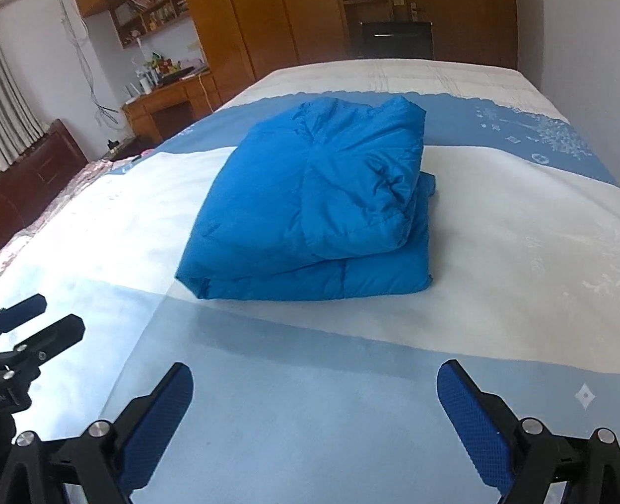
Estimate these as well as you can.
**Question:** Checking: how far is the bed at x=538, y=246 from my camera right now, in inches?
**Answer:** 10.2 inches

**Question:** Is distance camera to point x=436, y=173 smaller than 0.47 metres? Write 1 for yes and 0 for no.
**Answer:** 1

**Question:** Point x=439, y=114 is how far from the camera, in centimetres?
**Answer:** 51.4 centimetres

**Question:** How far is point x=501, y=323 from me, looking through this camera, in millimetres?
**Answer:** 216 millimetres

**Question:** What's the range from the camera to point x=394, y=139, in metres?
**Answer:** 0.261 metres

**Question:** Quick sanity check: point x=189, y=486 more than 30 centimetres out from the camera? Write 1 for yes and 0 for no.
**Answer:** 0

